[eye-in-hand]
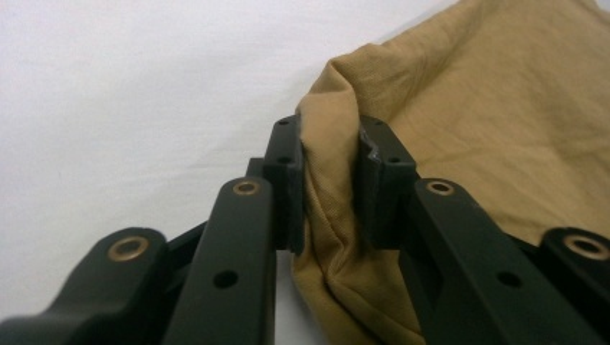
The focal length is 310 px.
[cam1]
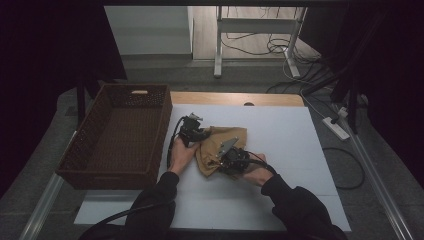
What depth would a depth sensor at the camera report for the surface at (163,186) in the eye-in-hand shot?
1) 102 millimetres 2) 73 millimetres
1
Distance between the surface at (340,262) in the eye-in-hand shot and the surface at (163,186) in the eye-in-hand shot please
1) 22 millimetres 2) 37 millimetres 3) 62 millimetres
3
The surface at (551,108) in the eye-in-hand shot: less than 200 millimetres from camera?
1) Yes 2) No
1
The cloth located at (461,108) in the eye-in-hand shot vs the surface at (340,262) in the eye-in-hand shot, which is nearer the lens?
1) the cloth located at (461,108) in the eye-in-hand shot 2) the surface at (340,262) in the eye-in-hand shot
2
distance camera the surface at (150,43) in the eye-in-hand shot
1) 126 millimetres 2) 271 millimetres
1
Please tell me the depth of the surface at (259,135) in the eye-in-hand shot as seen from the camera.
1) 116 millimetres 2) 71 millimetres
1
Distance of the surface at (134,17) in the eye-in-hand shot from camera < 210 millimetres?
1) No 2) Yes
2
